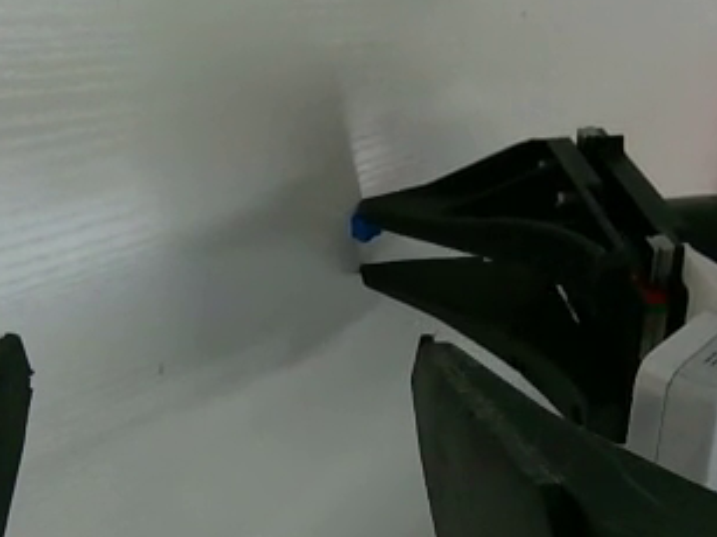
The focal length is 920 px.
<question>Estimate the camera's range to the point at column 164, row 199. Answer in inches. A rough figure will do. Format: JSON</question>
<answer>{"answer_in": 12}</answer>
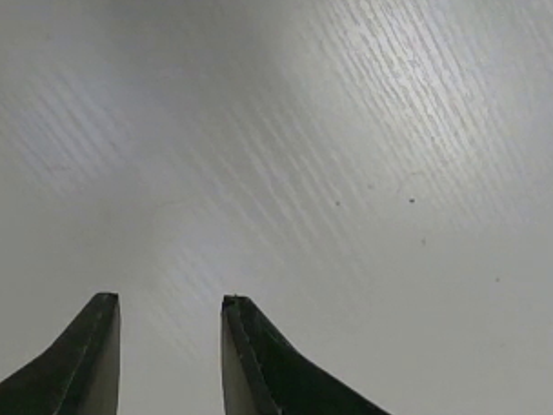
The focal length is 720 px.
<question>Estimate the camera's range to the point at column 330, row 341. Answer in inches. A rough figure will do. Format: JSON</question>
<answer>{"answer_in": 12}</answer>
